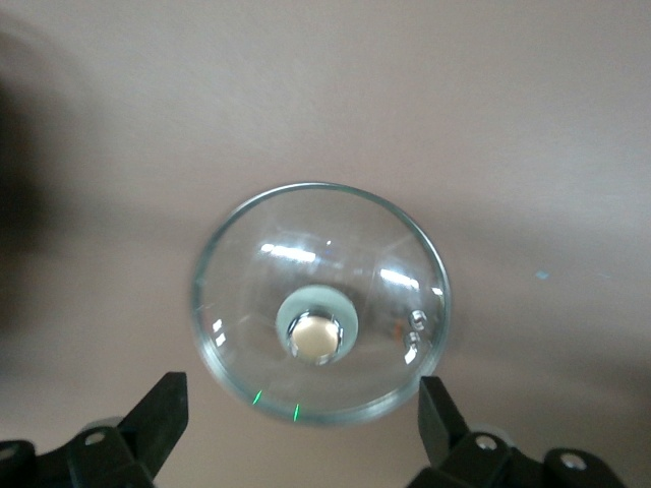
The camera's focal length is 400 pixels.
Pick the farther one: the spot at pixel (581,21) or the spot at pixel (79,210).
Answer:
The spot at pixel (79,210).
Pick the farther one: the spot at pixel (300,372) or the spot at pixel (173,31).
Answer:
The spot at pixel (300,372).
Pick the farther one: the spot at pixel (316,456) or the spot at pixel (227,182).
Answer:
The spot at pixel (316,456).
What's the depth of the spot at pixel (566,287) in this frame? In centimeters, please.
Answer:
About 35.8 cm.
